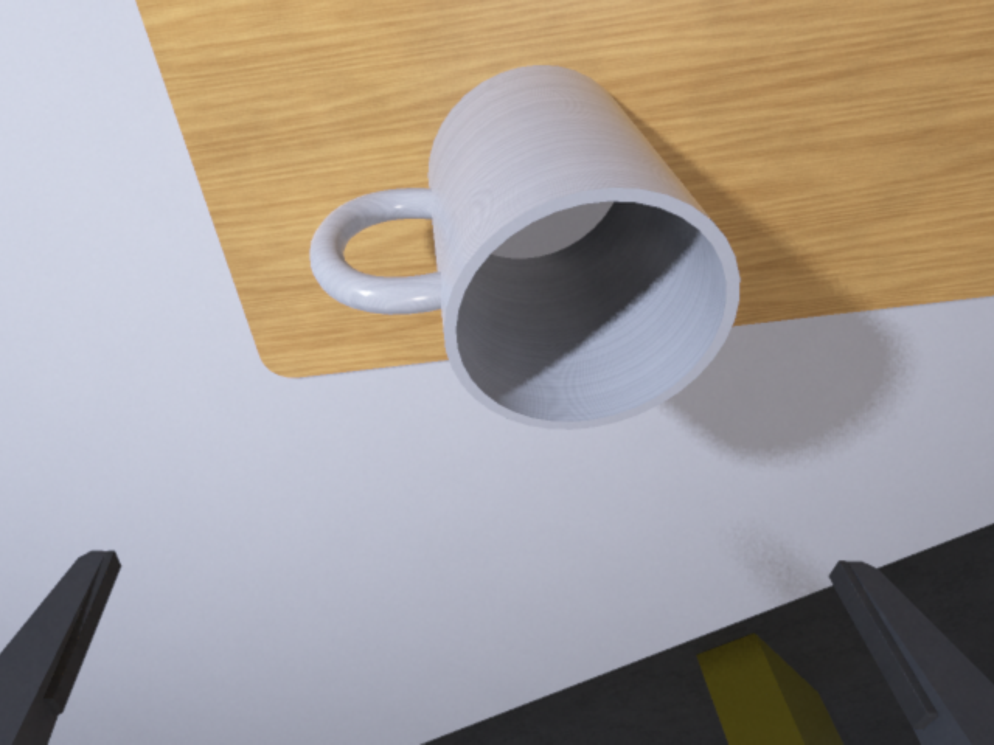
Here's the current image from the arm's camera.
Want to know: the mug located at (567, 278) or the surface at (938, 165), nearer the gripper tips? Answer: the mug located at (567, 278)
